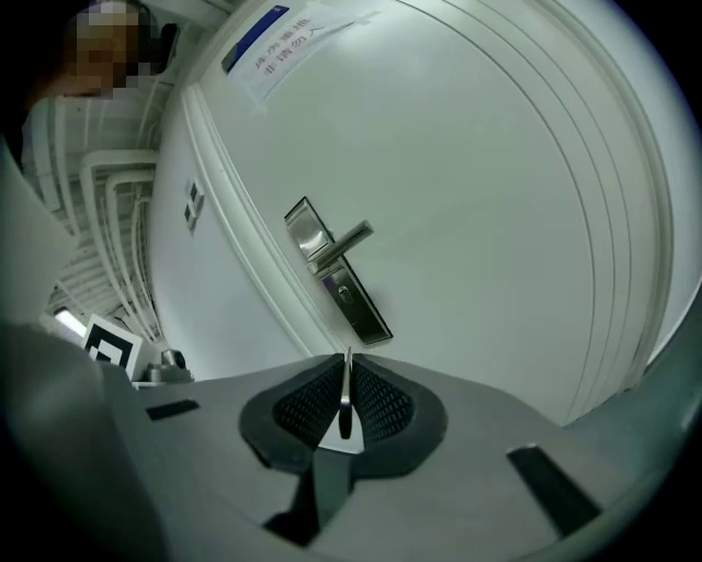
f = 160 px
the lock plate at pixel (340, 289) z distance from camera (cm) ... 32.3
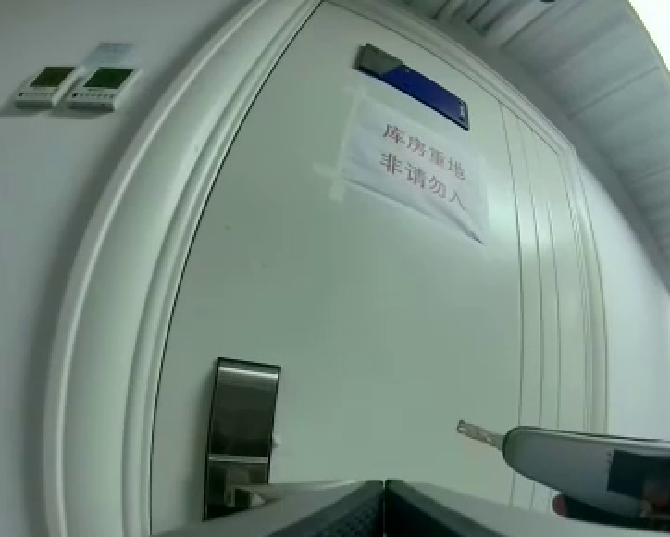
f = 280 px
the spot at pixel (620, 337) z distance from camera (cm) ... 61.6
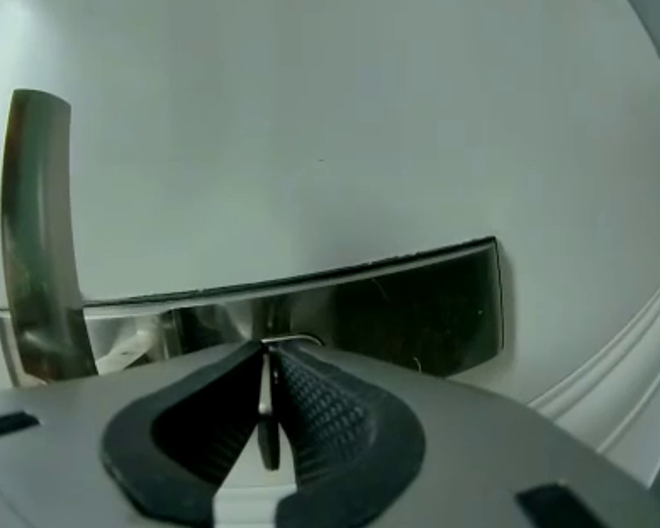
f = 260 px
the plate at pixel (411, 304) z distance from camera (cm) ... 12.7
